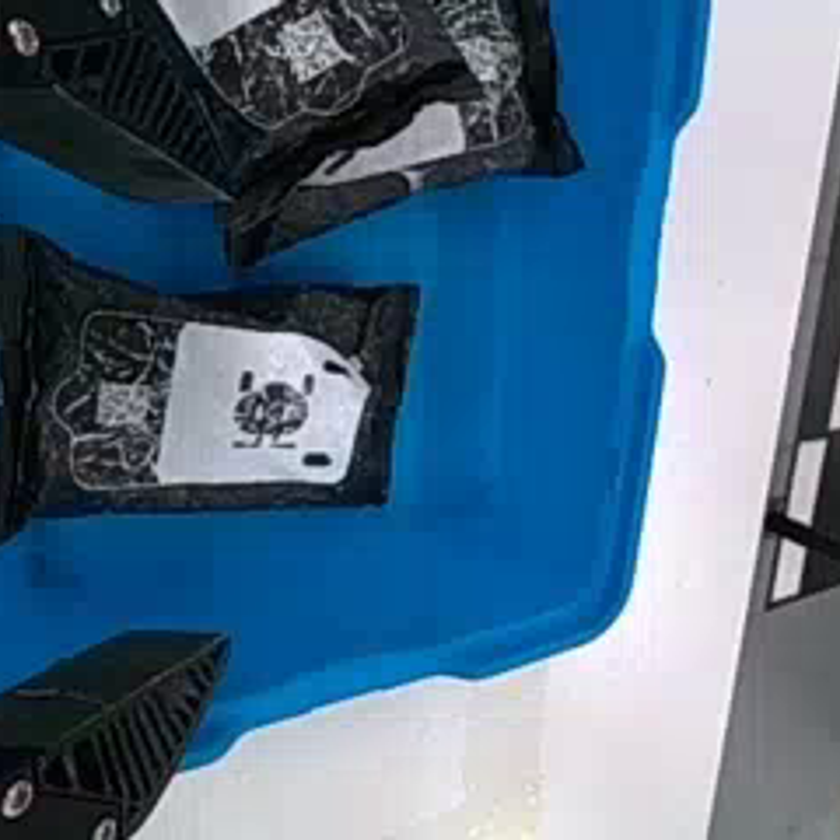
- Does the black packet at (x=190, y=404) have to shift right or left so it's in the horizontal middle of the photo?
- Right
- Is the white label at (x=267, y=393) wider than 10 cm across? Write 1 for yes and 0 for no.
- 0
- In which horizontal direction must the white label at (x=267, y=393) be translated to be centred in the frame?
- Right
